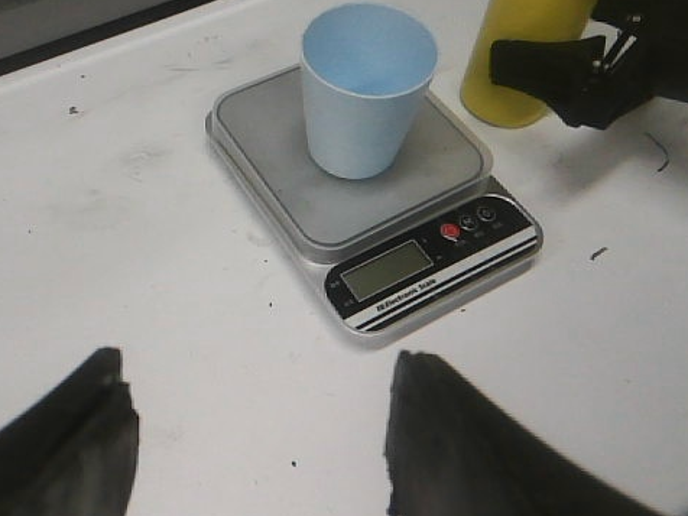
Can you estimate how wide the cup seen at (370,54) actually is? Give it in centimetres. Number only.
6.6
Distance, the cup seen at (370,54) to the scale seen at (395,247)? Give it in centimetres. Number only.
11.6
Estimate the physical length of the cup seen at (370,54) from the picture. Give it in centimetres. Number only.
10.0
